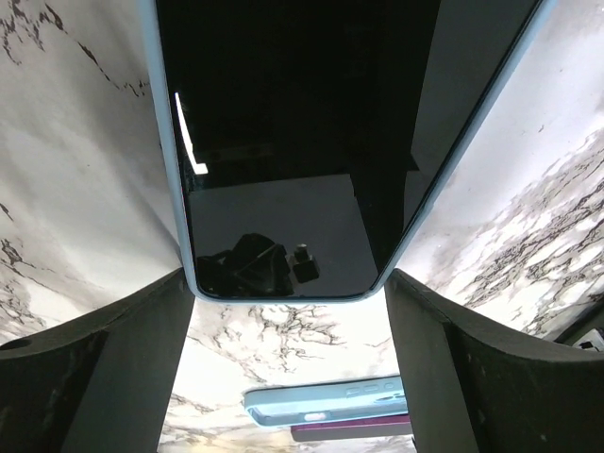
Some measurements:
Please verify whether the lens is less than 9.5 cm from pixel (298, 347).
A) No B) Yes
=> A
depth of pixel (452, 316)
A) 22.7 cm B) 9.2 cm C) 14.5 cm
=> B
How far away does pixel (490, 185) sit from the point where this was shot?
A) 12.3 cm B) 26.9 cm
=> A
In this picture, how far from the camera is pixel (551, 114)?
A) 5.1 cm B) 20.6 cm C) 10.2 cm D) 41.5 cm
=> C
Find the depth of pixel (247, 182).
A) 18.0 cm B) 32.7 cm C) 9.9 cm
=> C
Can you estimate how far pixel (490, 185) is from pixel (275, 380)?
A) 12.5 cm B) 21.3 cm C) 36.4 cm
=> B
